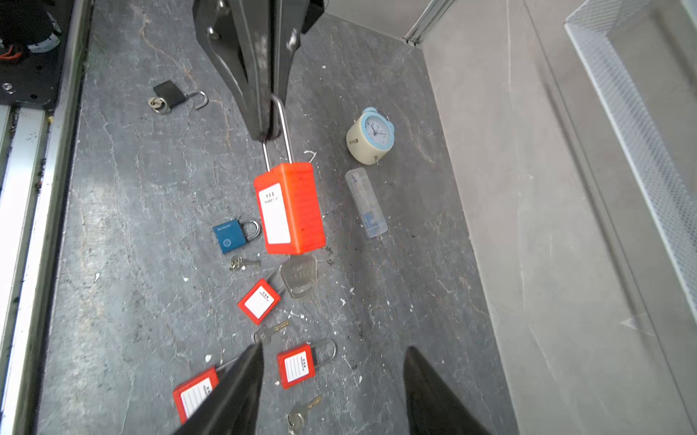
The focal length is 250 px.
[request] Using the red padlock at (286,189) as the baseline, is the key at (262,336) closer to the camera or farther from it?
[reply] farther
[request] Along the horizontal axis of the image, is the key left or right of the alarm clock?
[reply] left
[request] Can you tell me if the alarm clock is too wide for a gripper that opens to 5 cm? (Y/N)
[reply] Y
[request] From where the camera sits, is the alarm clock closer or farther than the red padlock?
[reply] farther
